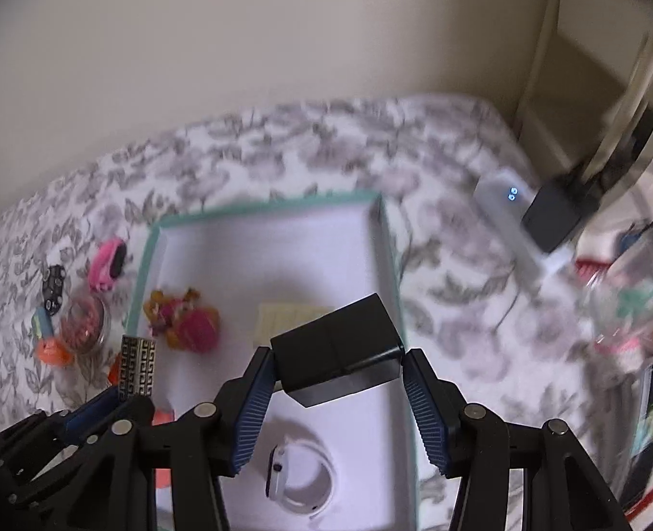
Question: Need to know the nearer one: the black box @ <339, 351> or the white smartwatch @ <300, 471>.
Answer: The black box is in front.

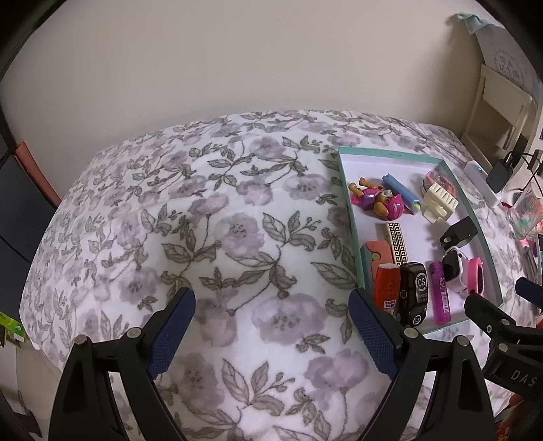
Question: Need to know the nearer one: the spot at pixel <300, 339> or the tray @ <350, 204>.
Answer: The spot at pixel <300, 339> is in front.

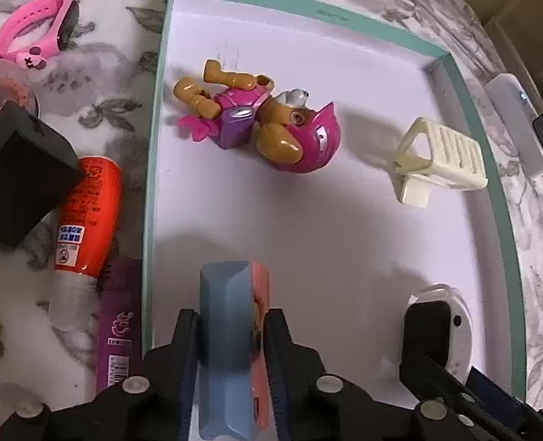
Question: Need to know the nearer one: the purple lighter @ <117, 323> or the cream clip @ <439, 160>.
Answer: The purple lighter is in front.

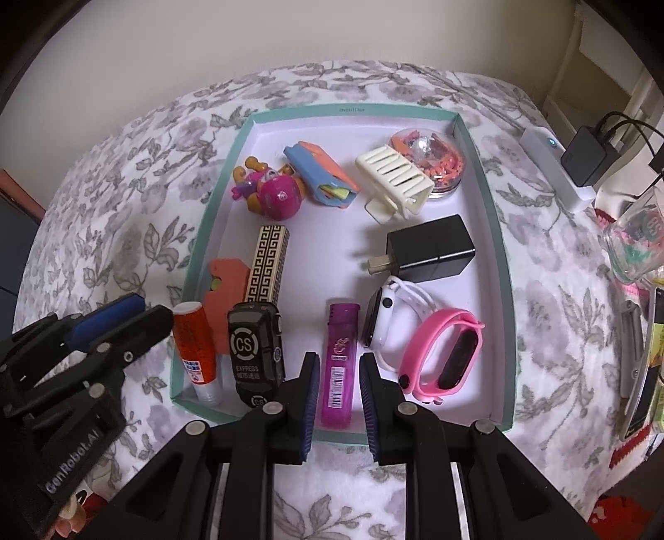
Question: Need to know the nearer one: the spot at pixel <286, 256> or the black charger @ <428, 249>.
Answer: The black charger @ <428, 249> is in front.

